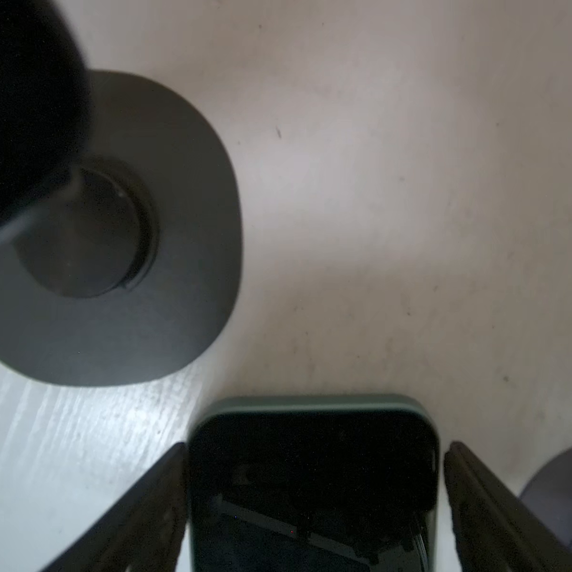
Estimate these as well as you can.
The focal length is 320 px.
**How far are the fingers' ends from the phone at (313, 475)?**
3 mm

